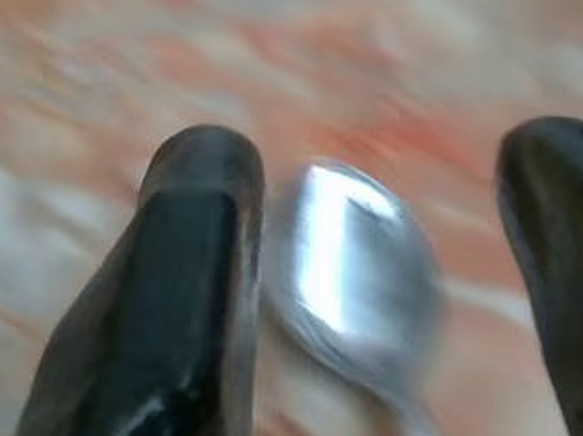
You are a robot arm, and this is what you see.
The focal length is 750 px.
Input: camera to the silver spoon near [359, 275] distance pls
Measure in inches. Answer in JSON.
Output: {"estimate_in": 6.3}
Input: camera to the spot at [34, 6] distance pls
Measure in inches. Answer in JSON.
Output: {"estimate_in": 10.9}
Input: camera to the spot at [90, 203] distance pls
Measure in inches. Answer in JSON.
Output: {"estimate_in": 7.8}
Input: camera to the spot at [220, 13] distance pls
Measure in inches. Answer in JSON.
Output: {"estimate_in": 11.1}
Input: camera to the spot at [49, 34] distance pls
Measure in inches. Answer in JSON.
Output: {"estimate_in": 10.3}
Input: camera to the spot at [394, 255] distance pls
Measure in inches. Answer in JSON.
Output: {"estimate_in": 6.5}
